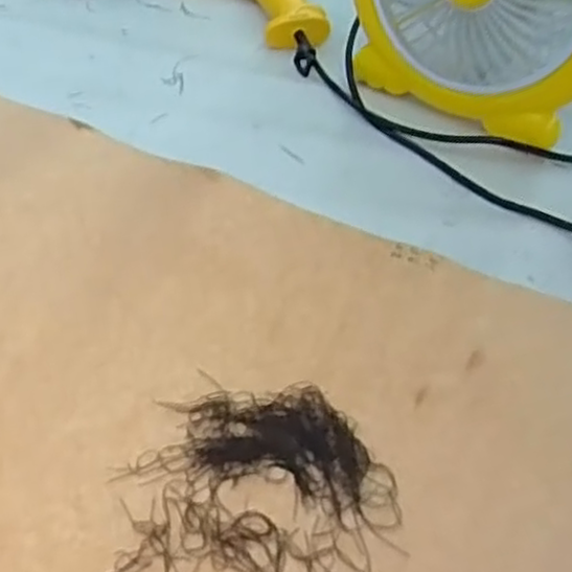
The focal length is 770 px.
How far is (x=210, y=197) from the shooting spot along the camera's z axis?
1.905 feet

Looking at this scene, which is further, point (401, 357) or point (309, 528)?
point (401, 357)

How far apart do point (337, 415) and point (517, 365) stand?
12.3 centimetres

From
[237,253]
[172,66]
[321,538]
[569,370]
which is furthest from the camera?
[172,66]

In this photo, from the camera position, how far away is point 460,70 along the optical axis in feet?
2.116

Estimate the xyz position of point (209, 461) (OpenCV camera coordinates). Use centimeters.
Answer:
(-4.3, 9.7, 42.6)

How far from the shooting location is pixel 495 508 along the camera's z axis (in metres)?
0.428

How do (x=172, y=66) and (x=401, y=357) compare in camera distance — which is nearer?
(x=401, y=357)

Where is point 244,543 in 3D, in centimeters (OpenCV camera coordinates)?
(-2.2, 13.1, 39.7)

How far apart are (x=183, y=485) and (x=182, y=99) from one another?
38.1cm

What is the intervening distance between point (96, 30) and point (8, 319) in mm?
384

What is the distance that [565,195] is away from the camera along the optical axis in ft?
1.980

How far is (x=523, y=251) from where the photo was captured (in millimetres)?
566

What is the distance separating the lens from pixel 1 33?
2.379 feet

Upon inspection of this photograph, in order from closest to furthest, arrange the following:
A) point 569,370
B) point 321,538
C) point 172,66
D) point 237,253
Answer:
point 321,538 < point 569,370 < point 237,253 < point 172,66

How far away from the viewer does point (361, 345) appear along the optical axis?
0.496 meters

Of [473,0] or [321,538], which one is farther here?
[473,0]

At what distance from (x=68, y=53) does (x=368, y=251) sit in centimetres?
36.8

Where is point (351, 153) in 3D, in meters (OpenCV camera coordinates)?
(0.053, -0.109, 0.629)

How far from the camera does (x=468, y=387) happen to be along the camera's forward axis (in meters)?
0.481

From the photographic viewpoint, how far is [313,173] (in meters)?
0.615

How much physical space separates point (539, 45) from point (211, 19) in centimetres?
33.9

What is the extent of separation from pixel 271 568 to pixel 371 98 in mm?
440
